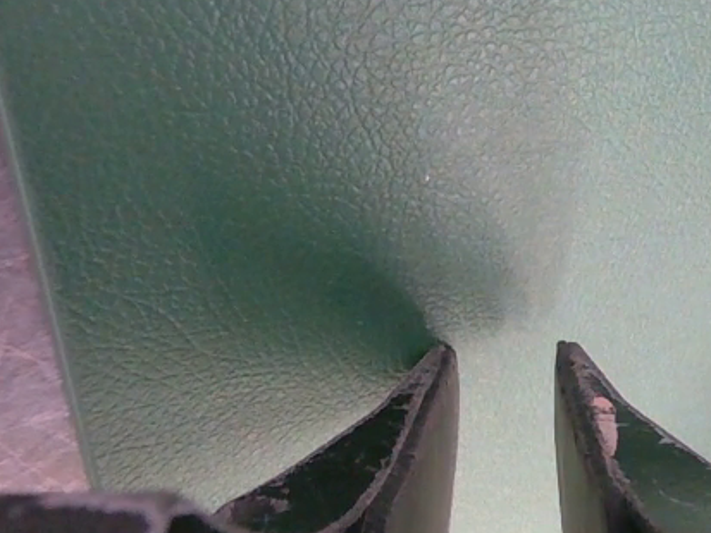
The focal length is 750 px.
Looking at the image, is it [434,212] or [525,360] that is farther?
[525,360]

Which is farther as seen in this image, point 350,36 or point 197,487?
point 197,487

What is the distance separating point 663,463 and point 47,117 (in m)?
0.09

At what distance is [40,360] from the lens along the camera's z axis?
0.12 meters

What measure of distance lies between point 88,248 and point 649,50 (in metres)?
0.10

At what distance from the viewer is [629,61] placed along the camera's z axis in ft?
0.43

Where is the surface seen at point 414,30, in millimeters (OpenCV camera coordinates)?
(9, -36, 113)

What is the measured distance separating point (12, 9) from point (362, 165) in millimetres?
50

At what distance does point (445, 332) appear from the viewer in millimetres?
151

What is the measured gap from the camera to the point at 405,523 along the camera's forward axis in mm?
81

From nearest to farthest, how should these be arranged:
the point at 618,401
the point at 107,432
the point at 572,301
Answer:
the point at 618,401 < the point at 107,432 < the point at 572,301

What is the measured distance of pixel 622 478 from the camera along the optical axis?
0.252ft

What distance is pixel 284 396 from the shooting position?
142mm

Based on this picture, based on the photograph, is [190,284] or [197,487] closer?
[190,284]

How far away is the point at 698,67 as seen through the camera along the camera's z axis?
0.14 m

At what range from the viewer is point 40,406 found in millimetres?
121

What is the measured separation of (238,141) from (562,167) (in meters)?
0.06

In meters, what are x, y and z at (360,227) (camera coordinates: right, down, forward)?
(0.001, -0.007, 0.128)

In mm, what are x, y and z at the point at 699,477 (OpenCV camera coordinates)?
(38, 24, 77)

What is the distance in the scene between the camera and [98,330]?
118 mm

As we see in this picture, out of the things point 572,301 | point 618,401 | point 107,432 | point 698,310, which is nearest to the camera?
point 618,401

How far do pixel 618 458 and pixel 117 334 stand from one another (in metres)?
0.08

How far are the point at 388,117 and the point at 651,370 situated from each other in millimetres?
119
